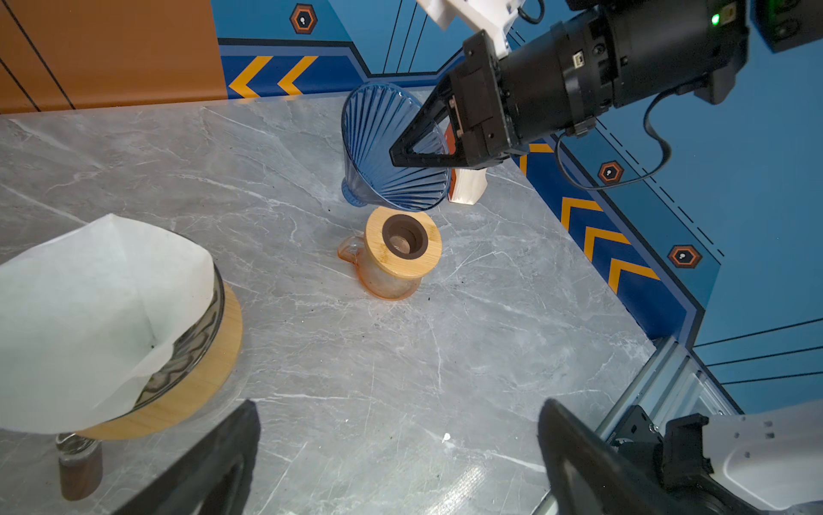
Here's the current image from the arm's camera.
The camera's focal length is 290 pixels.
Q1. Suppose a pointer is wrongly resting on the wooden lid at column 432, row 243 instead of the wooden collar at column 205, row 379. To fix it, should it slide right or left in the picture?
A1. left

Q2. If you swept your eyes down from the top edge of the picture, which of the blue dripper at column 378, row 133 or the coffee filter at column 97, row 312 would you come to first?
A2. the blue dripper

Q3. From the camera's point of view, which way should the gripper move to reach the wooden lid at column 432, row 243, right or left?
A3. right

Q4. In a coordinate system for this image where y increases upward, would the wooden lid at column 432, row 243 get a higher y value than the blue dripper at column 378, row 133?
A4. no

Q5. If this image had been mistakenly mirrored left-to-right, on which side of the blue dripper at column 378, row 133 would the coffee filter at column 97, row 312 appear, right or left?
A5. right

Q6. If a cord tied at the lens exactly reached the blue dripper at column 378, row 133, would it be too short for the wooden lid at column 432, row 243?
A6. yes

